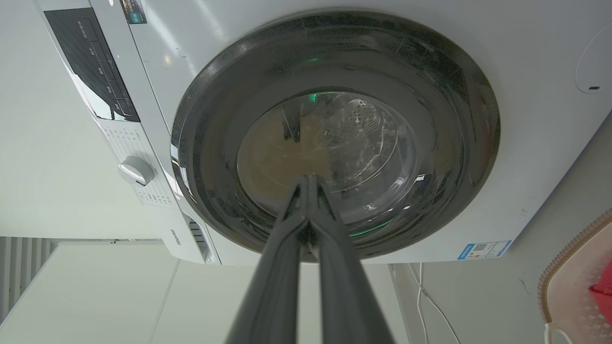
What is the distance between the camera and the surface at (131, 64)? Use mm.
345 mm
Please compute the straight-line distance between the surface at (194, 270) and the surface at (282, 56). Use mm.
1353 mm
Estimate the distance between the camera and the surface at (125, 328). Use mm.
1120 mm
Please estimate how far the surface at (343, 171) lies from the surface at (548, 84). Use mm.
325 mm
Which is at less depth: the surface at (548, 84) or the surface at (194, 270)?
the surface at (548, 84)
So how far is the surface at (131, 64) from the surface at (153, 131)? Use mm.
109 mm
How far is the surface at (282, 56) from where the picture was taken? Use mm.
275 mm
The surface at (343, 171) is how far from the camera? Use mm.
478 mm
